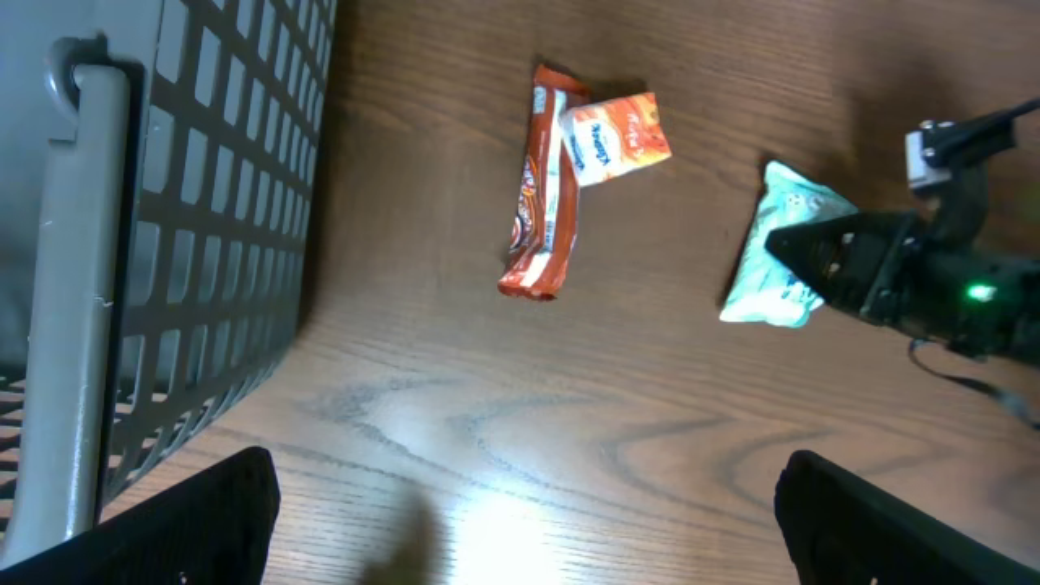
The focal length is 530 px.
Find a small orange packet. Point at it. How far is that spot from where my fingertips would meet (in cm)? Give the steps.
Where the fingertips would meet: at (518, 479), depth ≈ 9.5 cm
Small orange packet: at (546, 205), depth ≈ 37.7 cm
Forward = object depth - fingertip depth = 37.7 - 9.5 = 28.2 cm
Right of the fingertips ≈ 1.7 cm
Down from the fingertips ≈ -9.6 cm
Total distance = sqrt(forward^2 + right^2 + down^2) = sqrt(28.2^2 + 1.7^2 + (-9.6)^2) = 29.8 cm
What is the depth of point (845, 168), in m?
0.426
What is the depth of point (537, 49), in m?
0.409
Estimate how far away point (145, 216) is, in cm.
15.5
